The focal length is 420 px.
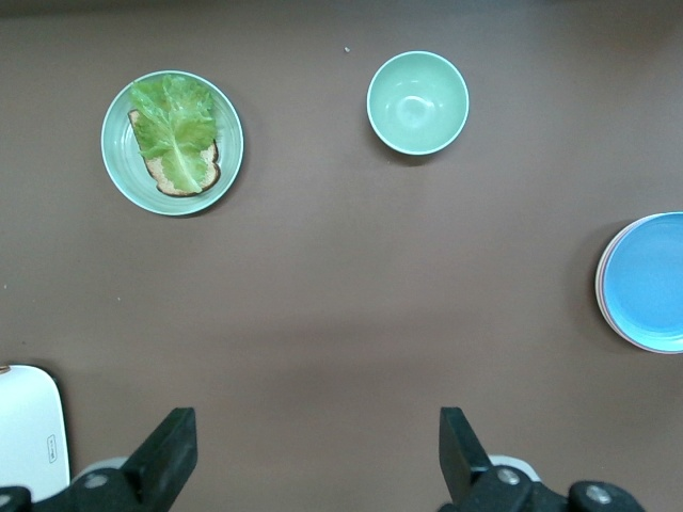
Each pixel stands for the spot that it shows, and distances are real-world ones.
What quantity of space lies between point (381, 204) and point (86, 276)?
0.452 m

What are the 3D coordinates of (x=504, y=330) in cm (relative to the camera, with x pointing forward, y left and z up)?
(61.5, -23.8, -10.4)

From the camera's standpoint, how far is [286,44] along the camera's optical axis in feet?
1.935

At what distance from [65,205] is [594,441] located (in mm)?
871

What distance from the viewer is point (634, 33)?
0.585 metres

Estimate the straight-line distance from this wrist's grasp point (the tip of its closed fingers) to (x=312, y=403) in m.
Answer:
0.486

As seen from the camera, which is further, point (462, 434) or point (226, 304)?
point (226, 304)

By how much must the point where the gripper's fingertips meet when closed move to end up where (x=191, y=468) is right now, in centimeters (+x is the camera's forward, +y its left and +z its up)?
(-2.0, 4.4, -1.1)

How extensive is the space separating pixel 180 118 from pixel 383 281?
36.4 cm

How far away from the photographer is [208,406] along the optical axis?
0.625 m

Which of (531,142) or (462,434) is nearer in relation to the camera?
(462,434)

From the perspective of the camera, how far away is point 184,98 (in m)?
0.570

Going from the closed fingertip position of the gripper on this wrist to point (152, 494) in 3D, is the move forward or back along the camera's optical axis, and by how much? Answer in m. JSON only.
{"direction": "back", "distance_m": 0.048}

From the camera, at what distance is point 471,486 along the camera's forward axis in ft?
0.366

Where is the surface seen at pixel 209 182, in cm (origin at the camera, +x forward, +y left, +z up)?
(58.4, 19.1, 11.0)

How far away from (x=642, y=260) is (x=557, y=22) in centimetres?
36.1

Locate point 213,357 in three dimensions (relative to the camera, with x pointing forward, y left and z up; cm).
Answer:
(62.0, 19.7, -14.6)

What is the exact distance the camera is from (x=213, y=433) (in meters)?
0.628

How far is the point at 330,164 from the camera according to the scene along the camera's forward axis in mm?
600

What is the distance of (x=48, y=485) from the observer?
0.584 metres

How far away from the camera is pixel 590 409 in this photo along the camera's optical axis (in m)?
0.622

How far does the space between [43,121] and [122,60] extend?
0.146 meters

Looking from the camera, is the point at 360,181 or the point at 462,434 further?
the point at 360,181

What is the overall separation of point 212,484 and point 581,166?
0.731m

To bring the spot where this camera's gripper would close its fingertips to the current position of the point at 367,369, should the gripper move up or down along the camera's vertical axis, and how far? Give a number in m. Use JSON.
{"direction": "down", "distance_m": 0.101}
